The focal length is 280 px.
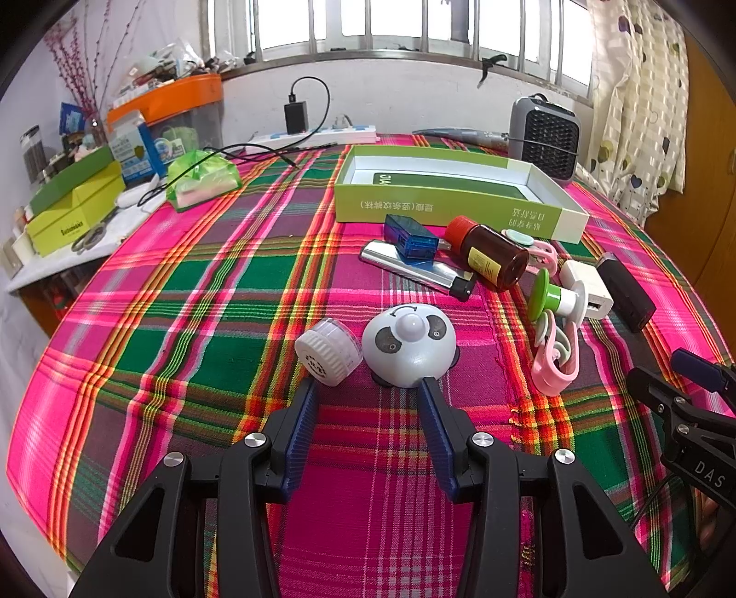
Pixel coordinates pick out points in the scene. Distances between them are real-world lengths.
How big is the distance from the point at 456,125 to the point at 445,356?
28.91 inches

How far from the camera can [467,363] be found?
13.6 cm

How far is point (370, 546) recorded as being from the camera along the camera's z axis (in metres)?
0.079

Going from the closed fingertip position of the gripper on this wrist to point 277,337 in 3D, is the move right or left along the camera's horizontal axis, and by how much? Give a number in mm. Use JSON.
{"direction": "left", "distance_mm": 49}

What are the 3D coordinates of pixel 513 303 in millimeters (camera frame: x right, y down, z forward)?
(94, -6, 165)

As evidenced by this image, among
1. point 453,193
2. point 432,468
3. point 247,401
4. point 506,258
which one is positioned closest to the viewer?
point 432,468

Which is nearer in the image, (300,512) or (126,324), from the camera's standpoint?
(300,512)

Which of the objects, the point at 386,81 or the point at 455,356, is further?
the point at 386,81

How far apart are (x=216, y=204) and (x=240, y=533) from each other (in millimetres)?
341

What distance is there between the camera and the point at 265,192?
0.981ft

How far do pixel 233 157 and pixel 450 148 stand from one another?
422mm

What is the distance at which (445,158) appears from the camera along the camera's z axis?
12.12 inches

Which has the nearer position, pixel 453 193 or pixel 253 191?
pixel 453 193

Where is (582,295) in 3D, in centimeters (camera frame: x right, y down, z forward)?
(12.3, -1.0, 12.8)

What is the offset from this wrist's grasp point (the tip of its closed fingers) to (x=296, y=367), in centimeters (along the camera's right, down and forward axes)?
(-3.5, -0.8, 0.6)

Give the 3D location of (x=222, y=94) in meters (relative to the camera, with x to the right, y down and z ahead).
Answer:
(-0.373, -0.565, 0.495)

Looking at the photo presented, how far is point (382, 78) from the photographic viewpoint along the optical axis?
1.710ft

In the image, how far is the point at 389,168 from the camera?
12.76 inches

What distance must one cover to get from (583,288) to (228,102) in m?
0.829

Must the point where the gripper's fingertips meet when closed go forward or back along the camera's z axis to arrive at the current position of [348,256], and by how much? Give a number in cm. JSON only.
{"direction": "forward", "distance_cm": 6.9}

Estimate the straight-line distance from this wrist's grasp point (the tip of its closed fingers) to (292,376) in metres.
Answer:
0.036

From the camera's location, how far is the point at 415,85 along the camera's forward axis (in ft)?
1.746

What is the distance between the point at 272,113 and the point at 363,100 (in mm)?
236

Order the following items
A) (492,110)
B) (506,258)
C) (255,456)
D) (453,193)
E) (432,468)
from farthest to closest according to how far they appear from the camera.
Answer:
(492,110) > (453,193) > (506,258) > (432,468) > (255,456)

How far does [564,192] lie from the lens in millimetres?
232

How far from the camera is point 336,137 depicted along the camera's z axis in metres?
0.447

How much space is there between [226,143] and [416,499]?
0.849 m
